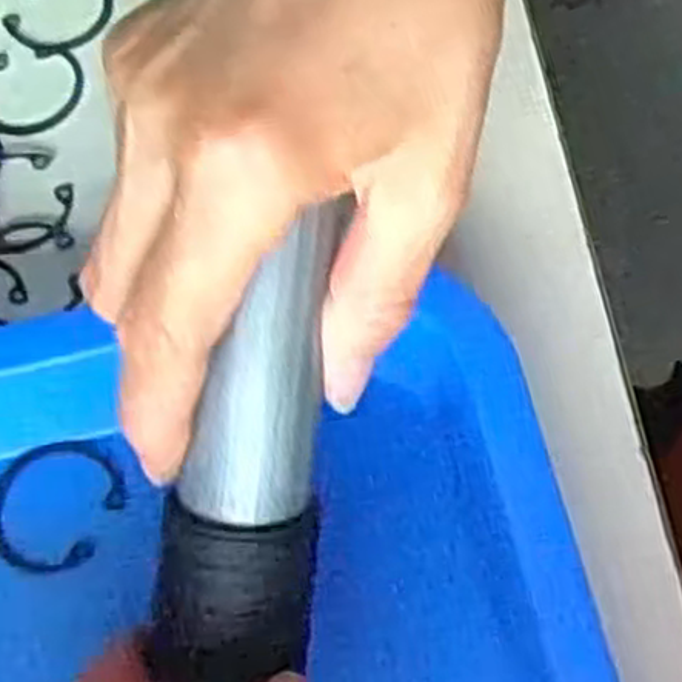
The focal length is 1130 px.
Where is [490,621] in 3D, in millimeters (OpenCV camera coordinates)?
(42, 78, 318)

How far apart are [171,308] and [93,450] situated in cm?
11.2

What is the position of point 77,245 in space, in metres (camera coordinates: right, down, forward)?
(-0.081, -0.030, 0.358)

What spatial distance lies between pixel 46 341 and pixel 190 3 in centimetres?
11.2

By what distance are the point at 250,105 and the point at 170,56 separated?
24mm

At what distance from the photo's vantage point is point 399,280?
0.820 ft

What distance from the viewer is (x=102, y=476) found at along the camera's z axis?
1.070 feet

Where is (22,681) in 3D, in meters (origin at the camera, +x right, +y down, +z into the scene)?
(-0.082, 0.088, 0.311)

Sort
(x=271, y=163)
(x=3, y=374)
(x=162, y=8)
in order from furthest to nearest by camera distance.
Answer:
1. (x=3, y=374)
2. (x=162, y=8)
3. (x=271, y=163)

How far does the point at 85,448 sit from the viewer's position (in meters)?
0.330

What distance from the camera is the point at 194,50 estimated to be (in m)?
0.228

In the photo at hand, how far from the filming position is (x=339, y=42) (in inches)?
8.79

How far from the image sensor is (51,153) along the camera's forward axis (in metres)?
0.369

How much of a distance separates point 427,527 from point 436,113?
131 millimetres

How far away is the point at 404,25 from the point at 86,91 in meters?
0.180

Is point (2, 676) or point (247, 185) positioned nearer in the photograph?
point (247, 185)

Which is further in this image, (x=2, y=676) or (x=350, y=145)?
(x=2, y=676)

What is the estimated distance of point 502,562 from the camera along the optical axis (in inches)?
12.57

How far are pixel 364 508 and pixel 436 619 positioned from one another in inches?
1.45

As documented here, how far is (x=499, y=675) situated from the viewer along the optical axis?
31.5cm

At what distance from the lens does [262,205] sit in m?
0.225

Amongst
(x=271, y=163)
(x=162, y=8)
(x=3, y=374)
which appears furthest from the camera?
(x=3, y=374)

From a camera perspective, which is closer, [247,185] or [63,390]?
[247,185]
